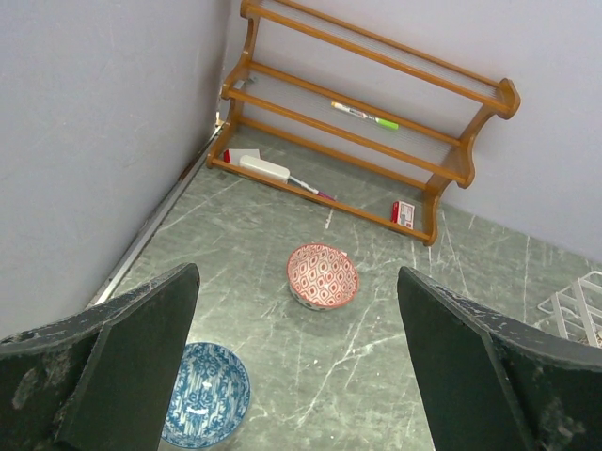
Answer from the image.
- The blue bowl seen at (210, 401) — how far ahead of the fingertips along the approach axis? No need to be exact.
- 0.05 m from the fingertips.
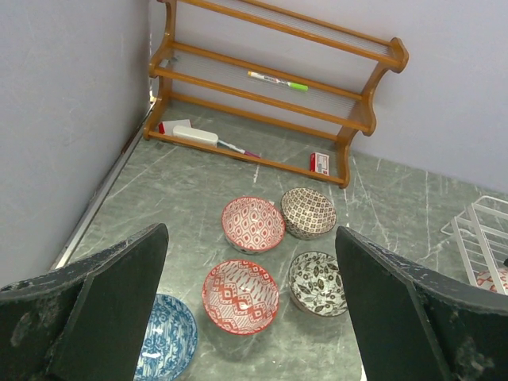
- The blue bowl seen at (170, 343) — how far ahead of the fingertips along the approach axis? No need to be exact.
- 0.04 m from the fingertips.
